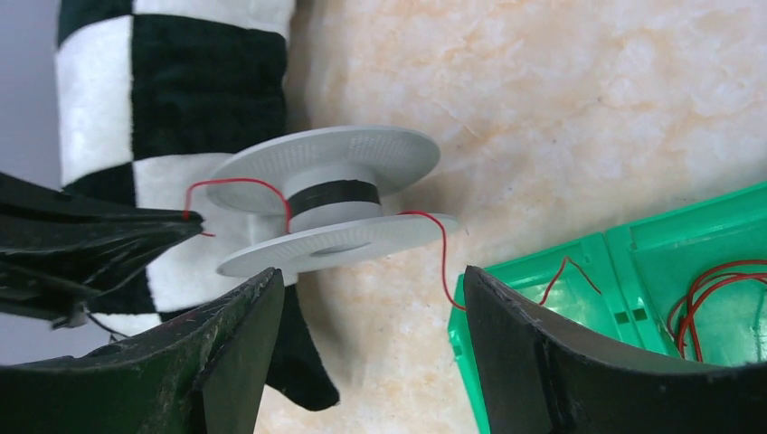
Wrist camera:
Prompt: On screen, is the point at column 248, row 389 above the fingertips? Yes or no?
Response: No.

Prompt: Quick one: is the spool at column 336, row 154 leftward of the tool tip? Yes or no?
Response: Yes.

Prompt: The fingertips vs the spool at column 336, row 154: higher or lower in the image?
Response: The fingertips are lower in the image.

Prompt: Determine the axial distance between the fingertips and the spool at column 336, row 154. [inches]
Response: The spool at column 336, row 154 is 5.5 inches ahead.

